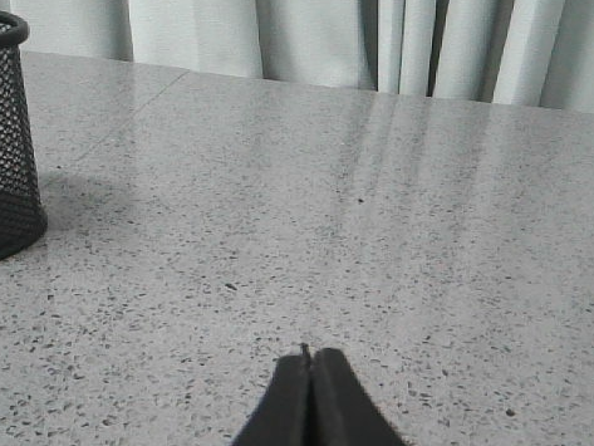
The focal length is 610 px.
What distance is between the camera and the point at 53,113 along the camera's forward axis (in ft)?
1.535

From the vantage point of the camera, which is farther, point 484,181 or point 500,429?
point 484,181

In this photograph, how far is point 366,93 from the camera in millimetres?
578

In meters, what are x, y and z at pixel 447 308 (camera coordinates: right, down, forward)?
(0.067, 0.038, 0.272)

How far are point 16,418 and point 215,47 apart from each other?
459 millimetres

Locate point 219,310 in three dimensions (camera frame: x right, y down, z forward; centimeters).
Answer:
(-3.3, 3.7, 26.1)

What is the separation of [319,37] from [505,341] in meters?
0.442

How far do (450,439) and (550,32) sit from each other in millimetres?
488

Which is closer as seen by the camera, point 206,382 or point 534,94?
point 206,382

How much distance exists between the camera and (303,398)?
0.304 feet

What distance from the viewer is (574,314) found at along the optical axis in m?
0.273

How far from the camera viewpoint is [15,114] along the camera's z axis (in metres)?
0.276

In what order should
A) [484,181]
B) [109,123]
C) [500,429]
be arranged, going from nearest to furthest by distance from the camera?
[500,429] → [484,181] → [109,123]

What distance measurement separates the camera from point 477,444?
8.00 inches

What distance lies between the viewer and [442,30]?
604mm

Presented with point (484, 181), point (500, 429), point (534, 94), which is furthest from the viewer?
point (534, 94)

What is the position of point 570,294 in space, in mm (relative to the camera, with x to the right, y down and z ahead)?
(129, 34, 288)

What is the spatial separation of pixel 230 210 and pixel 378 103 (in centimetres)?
25.4

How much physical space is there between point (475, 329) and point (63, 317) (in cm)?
17.0

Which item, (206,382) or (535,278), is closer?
(206,382)

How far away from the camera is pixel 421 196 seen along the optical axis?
1.246ft

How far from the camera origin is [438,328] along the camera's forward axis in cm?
25.8
